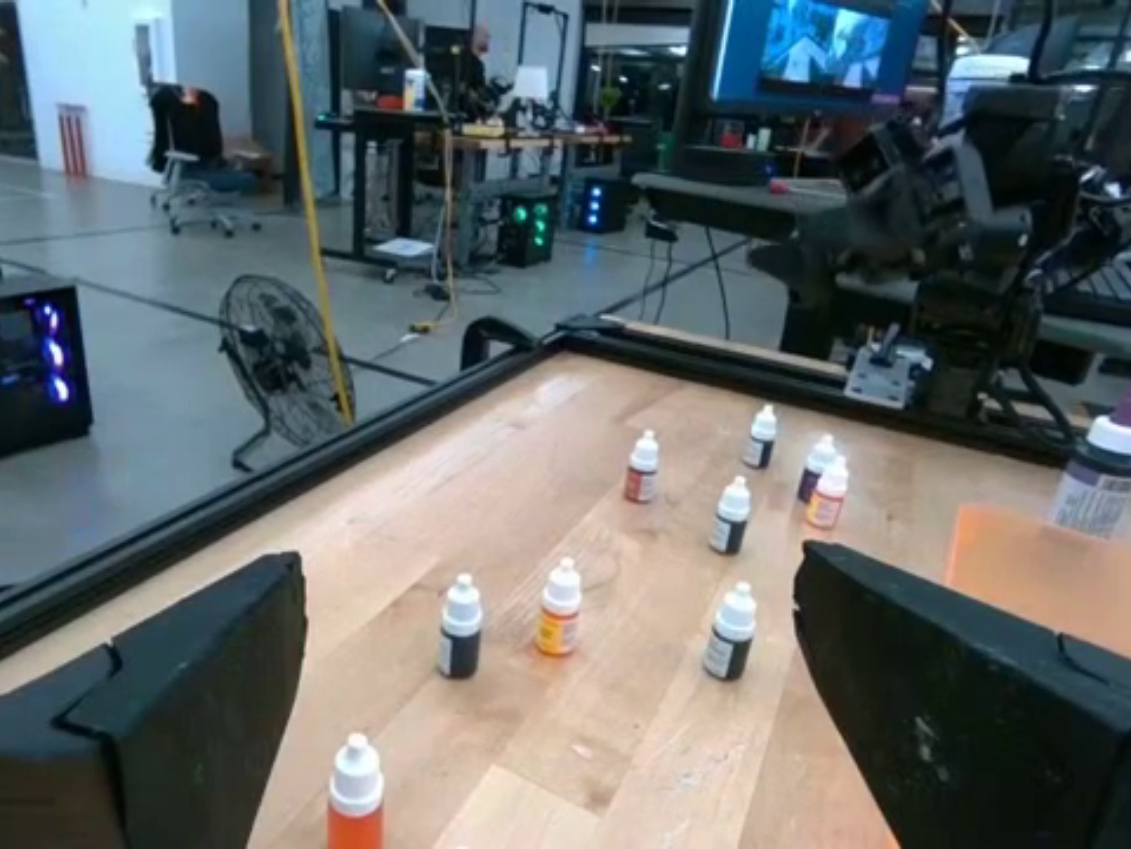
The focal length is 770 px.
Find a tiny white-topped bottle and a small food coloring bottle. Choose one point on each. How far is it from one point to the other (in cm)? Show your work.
Tiny white-topped bottle: pixel (733, 510), depth ≈ 45.9 cm
Small food coloring bottle: pixel (559, 593), depth ≈ 36.1 cm
Difference across the image ≈ 11.9 cm
Depth difference = 45.9 - 36.1 = 9.8 cm
Straight-line distance = √(difference across the image² + depth difference²) = √(11.9² + 9.8²) = 15.4 cm
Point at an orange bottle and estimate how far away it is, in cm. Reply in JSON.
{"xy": [356, 788], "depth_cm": 25.2}
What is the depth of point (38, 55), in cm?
488.6
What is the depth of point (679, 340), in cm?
82.8
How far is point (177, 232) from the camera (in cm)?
443.7
